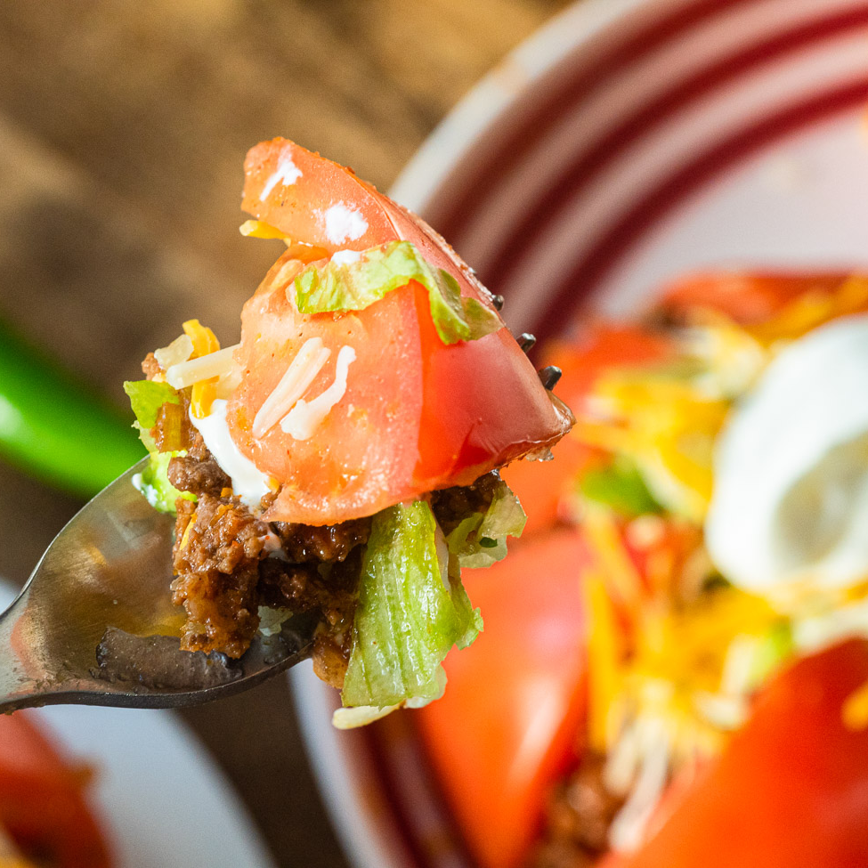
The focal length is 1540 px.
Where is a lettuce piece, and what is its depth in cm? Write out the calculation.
Position in the image: (405, 612)
Edges: (393, 705), (421, 501)
Apparent size = √((421 - 393)² + (705 - 501)²) = 206 px
True size ≈ 2.3 cm
Depth = focal length × true size / apparent size = 1540 × 2.3 / 206 = 17.2 cm
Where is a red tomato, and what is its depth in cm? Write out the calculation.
Position in the image: (392, 369)
Edges: (263, 142), (440, 486)
Apparent size = √((440 - 263)² + (486 - 142)²) = 387 px
True size ≈ 4.2 cm
Depth = focal length × true size / apparent size = 1540 × 4.2 / 387 = 16.7 cm
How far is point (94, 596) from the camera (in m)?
0.188
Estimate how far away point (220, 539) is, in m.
0.175
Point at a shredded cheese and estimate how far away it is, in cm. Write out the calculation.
Position in the image: (291, 385)
Edges: (254, 435), (320, 338)
Apparent size = √((320 - 254)² + (435 - 338)²) = 117 px
True size ≈ 1.3 cm
Depth = focal length × true size / apparent size = 1540 × 1.3 / 117 = 17.1 cm
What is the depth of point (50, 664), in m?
0.183
